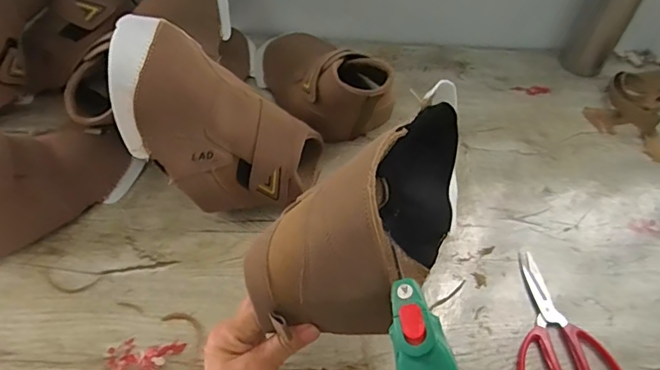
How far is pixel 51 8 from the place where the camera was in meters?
0.74

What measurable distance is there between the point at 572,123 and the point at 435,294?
1.348 feet

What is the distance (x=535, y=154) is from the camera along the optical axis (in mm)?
717

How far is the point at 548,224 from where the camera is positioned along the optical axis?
63.3 cm

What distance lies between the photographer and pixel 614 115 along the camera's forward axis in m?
0.79

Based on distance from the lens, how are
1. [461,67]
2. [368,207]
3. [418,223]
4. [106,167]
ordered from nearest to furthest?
1. [368,207]
2. [418,223]
3. [106,167]
4. [461,67]

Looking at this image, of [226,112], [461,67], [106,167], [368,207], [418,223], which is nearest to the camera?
[368,207]

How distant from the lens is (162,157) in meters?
0.52

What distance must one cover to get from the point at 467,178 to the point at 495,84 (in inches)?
9.26

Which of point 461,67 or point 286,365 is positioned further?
point 461,67

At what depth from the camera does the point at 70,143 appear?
1.921 feet

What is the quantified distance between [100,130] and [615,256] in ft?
2.10

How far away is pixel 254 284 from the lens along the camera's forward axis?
0.36 m

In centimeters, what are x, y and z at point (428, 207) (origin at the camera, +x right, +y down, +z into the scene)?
(9.7, 2.3, 48.2)

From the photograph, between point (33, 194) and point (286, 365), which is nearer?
point (286, 365)

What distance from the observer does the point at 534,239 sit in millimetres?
616

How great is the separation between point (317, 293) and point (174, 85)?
282 millimetres

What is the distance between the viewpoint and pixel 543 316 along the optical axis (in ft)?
1.77

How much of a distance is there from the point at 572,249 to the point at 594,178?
0.476 feet

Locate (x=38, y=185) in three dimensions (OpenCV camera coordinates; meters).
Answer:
(-0.322, 0.000, 0.553)

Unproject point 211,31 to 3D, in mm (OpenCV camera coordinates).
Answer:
(-159, -207, 676)

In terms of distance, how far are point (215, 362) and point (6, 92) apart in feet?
1.62

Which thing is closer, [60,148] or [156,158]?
[156,158]
